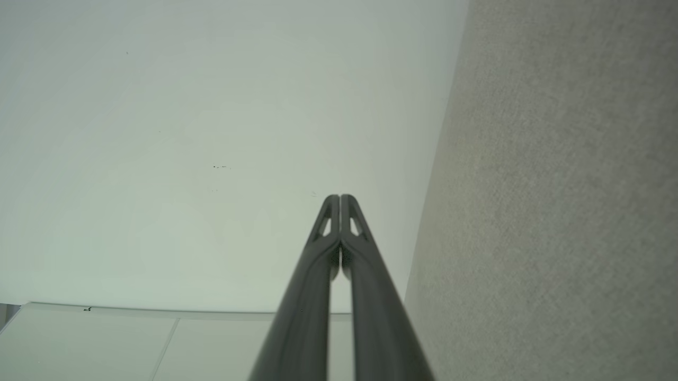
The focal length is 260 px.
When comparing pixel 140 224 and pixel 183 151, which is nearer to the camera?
pixel 183 151

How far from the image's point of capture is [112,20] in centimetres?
43.8

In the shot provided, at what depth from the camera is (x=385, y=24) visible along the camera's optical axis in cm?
44.6

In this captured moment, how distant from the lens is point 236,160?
1.873 feet

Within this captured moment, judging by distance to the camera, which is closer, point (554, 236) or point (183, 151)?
point (554, 236)

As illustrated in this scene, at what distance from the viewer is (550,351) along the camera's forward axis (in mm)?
157

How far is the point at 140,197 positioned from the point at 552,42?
777 millimetres

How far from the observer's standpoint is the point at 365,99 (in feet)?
1.649

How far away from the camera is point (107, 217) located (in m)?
0.647

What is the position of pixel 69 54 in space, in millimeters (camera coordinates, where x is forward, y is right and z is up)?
(462, -513, 255)

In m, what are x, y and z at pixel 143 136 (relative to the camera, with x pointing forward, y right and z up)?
(0.545, -0.418, 0.109)

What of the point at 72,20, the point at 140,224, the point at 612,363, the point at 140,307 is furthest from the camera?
the point at 140,307

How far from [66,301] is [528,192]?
1256mm

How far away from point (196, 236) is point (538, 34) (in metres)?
0.757

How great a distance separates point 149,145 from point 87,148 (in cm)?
15.0

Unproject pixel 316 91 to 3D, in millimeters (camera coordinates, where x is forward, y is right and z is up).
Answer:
(493, -40, 183)

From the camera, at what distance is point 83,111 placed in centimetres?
51.8

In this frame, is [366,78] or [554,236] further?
[366,78]

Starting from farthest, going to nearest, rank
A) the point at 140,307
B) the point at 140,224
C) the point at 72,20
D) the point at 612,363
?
the point at 140,307 > the point at 140,224 > the point at 72,20 > the point at 612,363

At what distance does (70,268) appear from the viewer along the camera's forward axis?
2.415 feet

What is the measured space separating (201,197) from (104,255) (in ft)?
1.288

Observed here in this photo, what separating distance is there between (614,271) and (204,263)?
80.9cm

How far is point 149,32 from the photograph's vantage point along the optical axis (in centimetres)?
45.1
